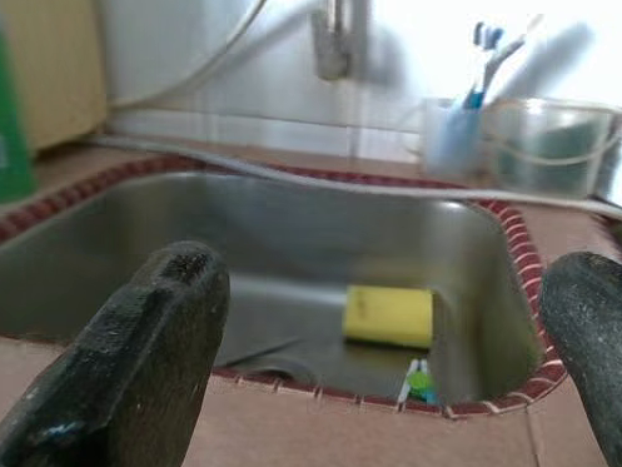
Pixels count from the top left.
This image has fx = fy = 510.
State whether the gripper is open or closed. The gripper is open.
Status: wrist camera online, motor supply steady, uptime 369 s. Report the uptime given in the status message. 369 s
Of the spot at (x=403, y=157) and the spot at (x=546, y=6), which has the smaller depth? The spot at (x=546, y=6), I think.
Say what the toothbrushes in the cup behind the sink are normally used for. They are normally used for cleaning teeth.
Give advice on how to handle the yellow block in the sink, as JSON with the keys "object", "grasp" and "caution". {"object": "yellow block", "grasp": "grip it gently by two opposite sides and lift straight up", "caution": "avoid hitting the sink wall and the small item in front of it"}
Which of the yellow sponge near (x=387, y=314) and the spot at (x=130, y=392) is at the greater distance from the camera? The yellow sponge near (x=387, y=314).
Taking depth into account, what's the distance between the spot at (x=183, y=174) and the yellow sponge near (x=387, y=314)? Straight line: 274 mm.
